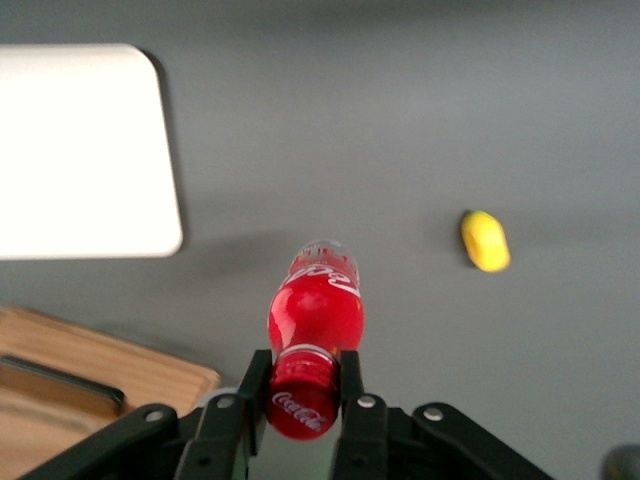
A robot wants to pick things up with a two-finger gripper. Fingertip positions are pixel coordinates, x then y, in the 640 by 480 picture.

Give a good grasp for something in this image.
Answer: [[459, 245], [504, 230]]

